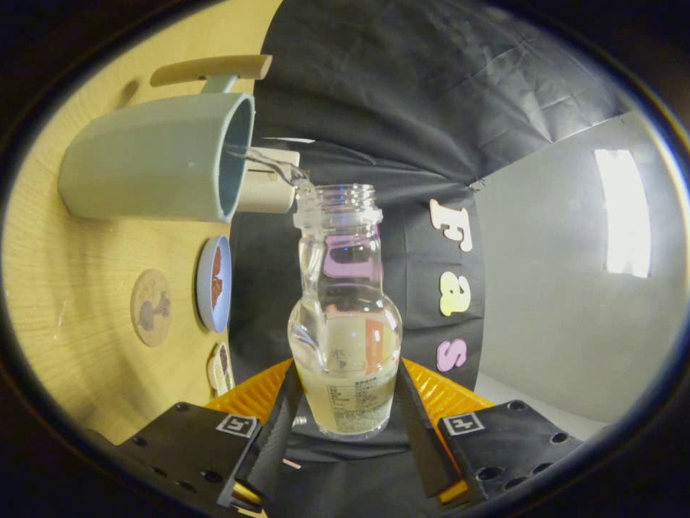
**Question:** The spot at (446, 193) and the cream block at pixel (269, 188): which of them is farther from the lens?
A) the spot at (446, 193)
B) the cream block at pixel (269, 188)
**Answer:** A

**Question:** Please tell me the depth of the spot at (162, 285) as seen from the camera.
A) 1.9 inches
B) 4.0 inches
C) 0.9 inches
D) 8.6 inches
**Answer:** D

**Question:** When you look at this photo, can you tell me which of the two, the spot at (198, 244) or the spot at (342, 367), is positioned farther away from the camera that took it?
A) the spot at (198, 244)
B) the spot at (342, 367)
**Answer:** A

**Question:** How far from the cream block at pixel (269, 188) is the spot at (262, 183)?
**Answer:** 0.6 inches

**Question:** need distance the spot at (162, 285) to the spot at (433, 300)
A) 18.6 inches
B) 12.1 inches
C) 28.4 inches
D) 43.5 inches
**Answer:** D

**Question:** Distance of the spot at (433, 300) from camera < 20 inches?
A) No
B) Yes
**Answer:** A

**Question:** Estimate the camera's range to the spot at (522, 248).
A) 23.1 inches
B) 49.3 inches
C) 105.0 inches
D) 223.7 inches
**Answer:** B

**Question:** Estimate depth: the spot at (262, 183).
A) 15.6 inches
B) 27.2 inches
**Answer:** A

